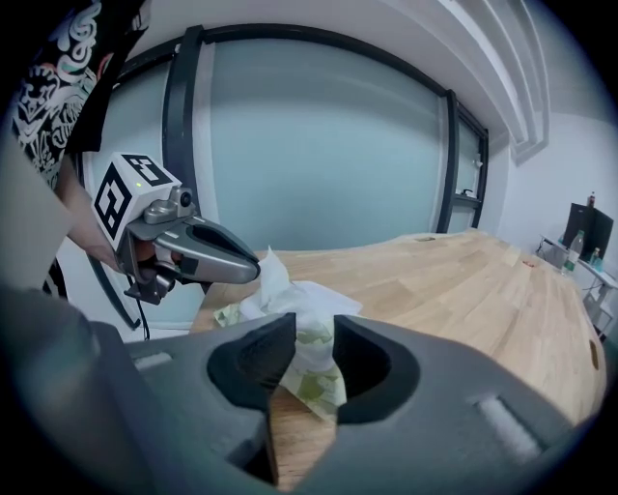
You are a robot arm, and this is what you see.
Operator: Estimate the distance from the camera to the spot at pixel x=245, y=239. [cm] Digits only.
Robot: 72.9
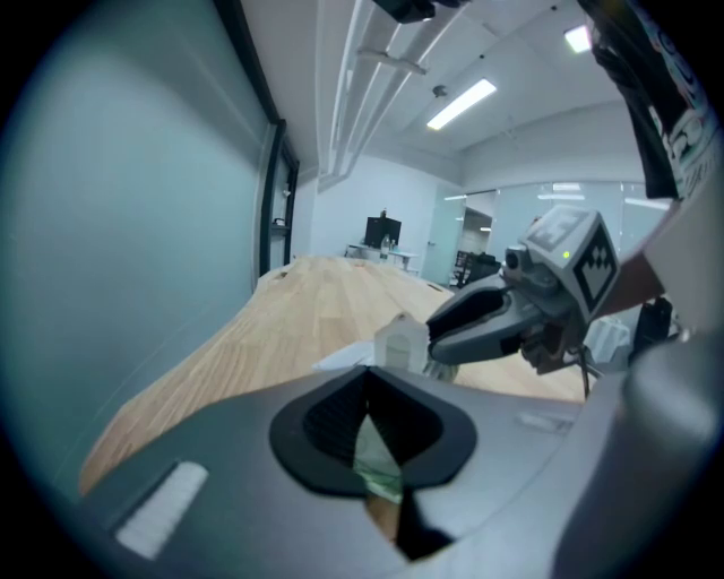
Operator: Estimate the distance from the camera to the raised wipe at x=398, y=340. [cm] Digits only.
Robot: 13.4
